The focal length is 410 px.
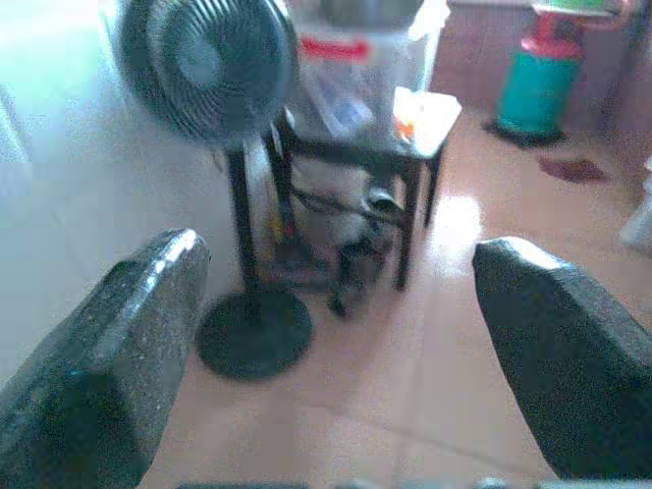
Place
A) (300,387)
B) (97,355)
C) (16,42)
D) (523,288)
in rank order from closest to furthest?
(97,355), (523,288), (16,42), (300,387)

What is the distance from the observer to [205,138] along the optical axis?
0.60 m

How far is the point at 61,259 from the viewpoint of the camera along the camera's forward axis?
0.62 m

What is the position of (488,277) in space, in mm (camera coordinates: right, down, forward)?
(38, 9, 96)

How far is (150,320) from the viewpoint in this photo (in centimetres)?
6.9

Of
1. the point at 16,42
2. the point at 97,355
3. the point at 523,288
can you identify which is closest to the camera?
the point at 97,355

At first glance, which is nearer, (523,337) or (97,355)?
(97,355)

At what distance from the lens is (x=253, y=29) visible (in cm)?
53.6

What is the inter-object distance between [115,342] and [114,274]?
1.7cm

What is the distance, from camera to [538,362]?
0.08 m

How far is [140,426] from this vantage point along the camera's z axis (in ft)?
0.22

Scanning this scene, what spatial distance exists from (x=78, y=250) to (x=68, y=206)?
0.244 ft

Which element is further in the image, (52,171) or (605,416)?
(52,171)

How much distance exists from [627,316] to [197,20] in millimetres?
606

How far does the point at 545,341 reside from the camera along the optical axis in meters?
0.07

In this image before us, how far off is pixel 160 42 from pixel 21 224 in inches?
12.27

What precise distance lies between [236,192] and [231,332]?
37.0 cm

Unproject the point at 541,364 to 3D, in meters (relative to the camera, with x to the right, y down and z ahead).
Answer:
(0.040, 0.023, 0.077)

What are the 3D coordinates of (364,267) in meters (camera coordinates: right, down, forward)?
(0.090, 0.064, 0.972)

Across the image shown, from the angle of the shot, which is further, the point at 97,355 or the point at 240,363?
the point at 240,363

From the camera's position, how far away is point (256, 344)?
949 millimetres

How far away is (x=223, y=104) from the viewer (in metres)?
0.58

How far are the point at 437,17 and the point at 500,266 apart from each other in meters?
0.99
